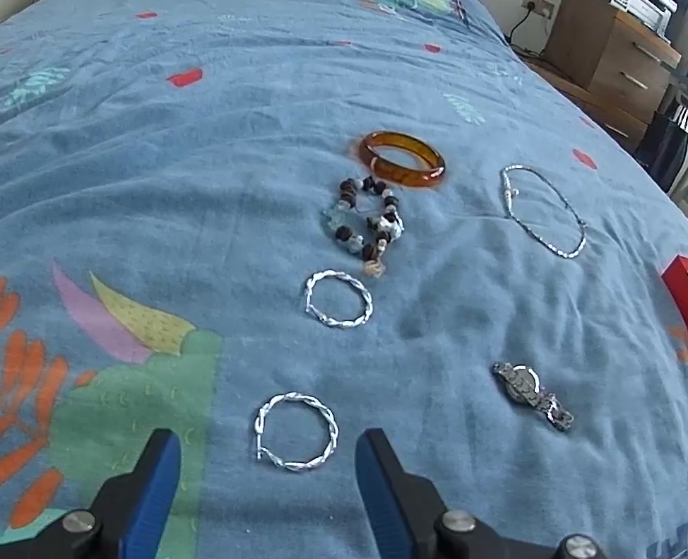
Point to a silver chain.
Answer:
[544, 207]

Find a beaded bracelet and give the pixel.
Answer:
(362,217)

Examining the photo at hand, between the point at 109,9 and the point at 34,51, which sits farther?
the point at 109,9

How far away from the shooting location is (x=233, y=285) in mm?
234

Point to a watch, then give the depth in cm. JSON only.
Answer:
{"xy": [530, 393], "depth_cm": 23.9}

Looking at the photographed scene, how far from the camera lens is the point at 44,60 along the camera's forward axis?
0.432 m

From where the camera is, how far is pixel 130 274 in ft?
0.726

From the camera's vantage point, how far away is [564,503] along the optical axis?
0.634 ft

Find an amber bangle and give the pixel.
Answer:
(402, 160)

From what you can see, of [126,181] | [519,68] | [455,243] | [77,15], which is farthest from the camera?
[519,68]

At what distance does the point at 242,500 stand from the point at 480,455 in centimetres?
12.3

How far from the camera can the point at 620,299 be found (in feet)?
1.061

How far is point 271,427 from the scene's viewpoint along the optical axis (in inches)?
7.43

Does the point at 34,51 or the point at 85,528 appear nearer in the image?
the point at 85,528

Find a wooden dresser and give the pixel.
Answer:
[611,58]

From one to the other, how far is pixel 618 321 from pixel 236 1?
2.954 feet

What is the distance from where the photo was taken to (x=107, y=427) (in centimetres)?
16.5

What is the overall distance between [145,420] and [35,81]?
45.4 cm

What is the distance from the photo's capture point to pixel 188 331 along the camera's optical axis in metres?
0.209

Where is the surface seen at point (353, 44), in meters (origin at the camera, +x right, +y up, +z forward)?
(0.029, 0.381, 0.631)

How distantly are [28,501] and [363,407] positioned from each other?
16.6cm

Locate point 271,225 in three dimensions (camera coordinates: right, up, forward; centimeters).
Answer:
(-4.5, 3.4, 27.2)
